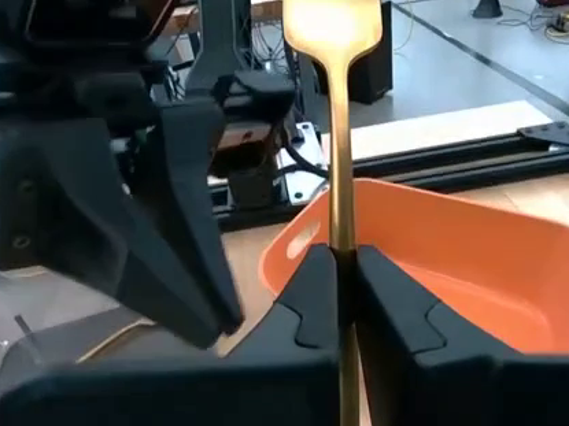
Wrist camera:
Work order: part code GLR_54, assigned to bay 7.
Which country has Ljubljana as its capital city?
Ljubljana is the capital city of Slovenia.
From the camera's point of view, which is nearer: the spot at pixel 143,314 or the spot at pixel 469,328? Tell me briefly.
The spot at pixel 469,328, it seems.
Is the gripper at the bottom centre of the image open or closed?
Closed on an object
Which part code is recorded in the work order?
GLR_54
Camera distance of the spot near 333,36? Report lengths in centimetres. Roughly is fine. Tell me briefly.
Close to 11 cm.
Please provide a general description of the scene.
A black gripper holds a gold-coloured utensil upright in the foreground, with another black robotic mechanism to the left. An orange container rests on a light wooden surface behind it. Dark metal rails, cables and a grey floor are visible in the background.
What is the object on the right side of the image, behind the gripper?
It is an orange open container with a handle hole in its side.
